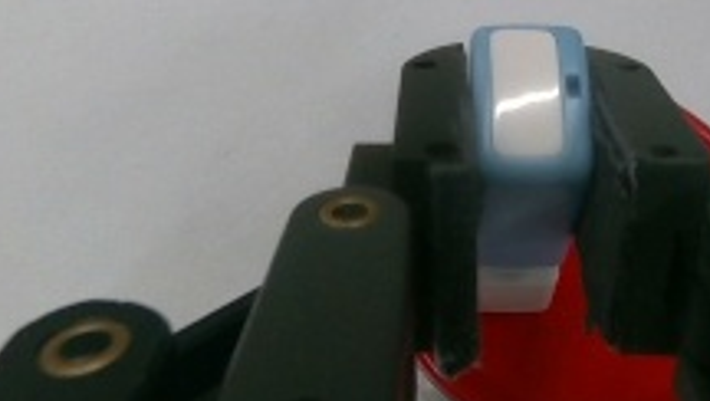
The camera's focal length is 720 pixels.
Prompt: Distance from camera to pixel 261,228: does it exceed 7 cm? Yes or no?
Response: yes

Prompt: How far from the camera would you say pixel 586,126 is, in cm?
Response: 9.4 cm

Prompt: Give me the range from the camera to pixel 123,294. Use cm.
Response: 15.0 cm

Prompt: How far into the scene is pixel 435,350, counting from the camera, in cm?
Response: 8.9 cm

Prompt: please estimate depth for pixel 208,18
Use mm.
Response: 177 mm

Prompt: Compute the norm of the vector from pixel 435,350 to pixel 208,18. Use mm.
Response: 117 mm

